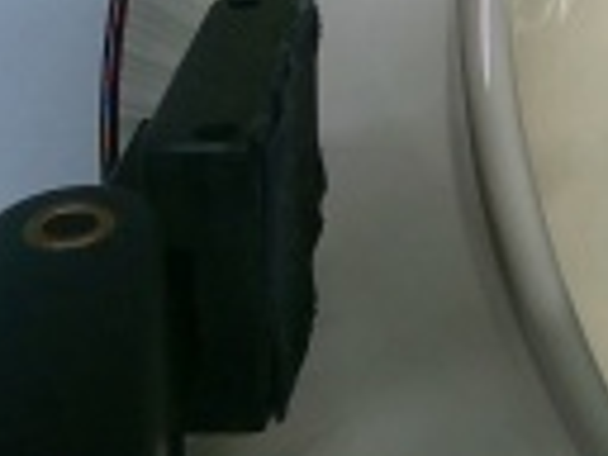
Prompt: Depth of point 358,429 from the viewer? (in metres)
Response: about 0.122 meters

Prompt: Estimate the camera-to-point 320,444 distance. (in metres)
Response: about 0.118 meters

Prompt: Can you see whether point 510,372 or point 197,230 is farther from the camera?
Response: point 510,372

